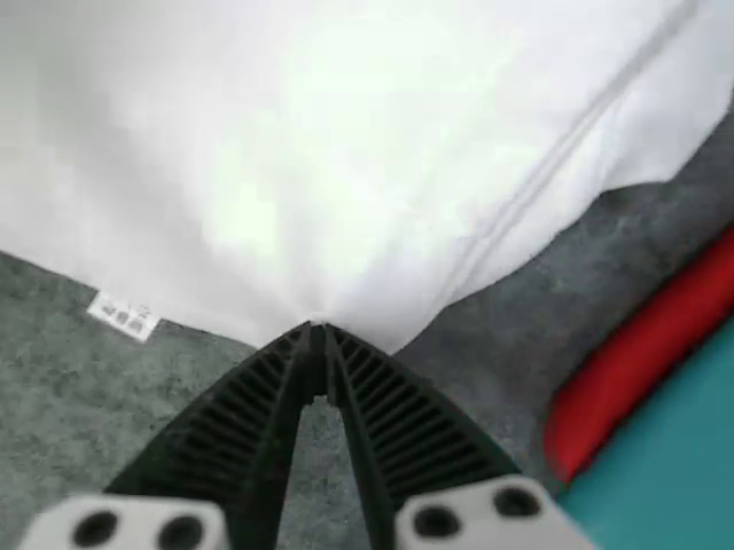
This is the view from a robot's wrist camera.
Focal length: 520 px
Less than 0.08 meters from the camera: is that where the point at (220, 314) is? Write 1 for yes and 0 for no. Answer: 0
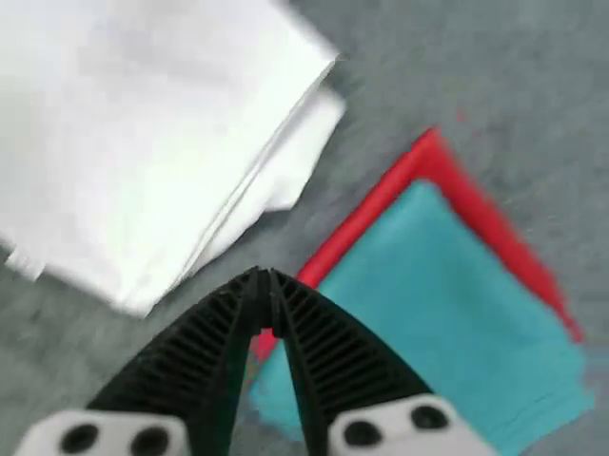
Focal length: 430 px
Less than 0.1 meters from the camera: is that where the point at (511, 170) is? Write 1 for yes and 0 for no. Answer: 0
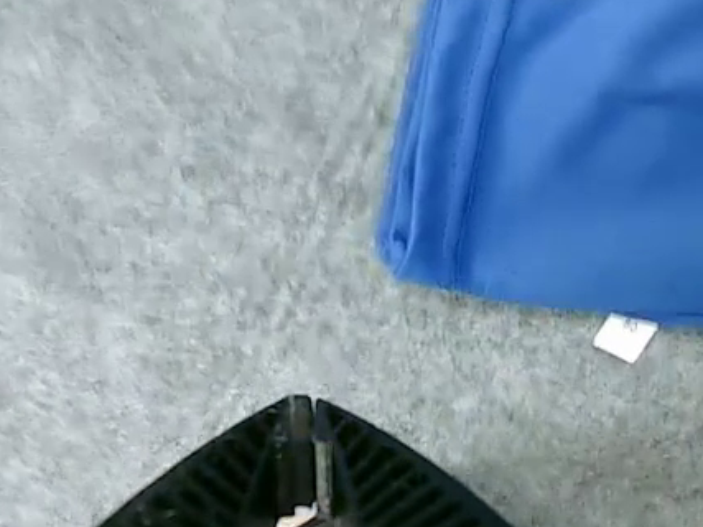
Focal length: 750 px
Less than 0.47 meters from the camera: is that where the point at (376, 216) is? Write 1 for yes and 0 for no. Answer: 1
